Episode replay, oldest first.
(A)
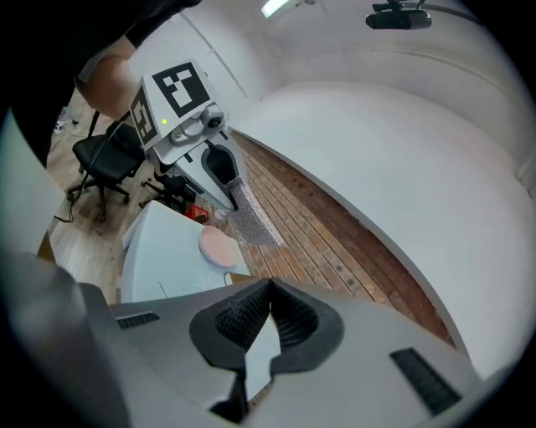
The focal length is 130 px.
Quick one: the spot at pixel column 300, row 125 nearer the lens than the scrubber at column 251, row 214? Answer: nope
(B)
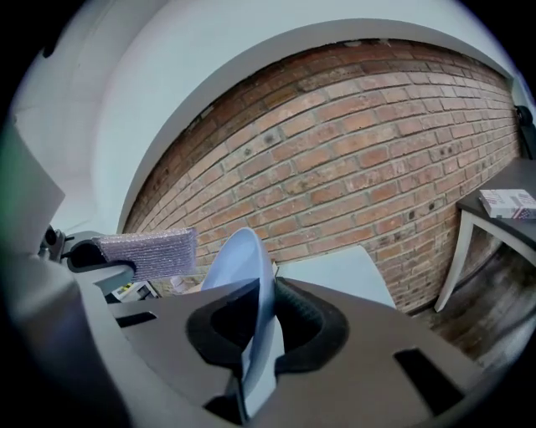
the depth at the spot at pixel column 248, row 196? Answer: approximately 46 centimetres
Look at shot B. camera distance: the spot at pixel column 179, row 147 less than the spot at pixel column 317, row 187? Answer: nope
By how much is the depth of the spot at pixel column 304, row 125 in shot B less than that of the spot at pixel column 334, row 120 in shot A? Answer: 43 centimetres
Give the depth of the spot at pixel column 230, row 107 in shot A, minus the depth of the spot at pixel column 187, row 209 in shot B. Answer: 129 centimetres
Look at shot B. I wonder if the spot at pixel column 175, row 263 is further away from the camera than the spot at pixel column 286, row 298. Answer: yep
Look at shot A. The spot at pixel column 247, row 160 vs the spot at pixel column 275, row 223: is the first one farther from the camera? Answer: yep
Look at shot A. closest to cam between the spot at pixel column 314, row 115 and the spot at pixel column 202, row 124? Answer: the spot at pixel column 202, row 124
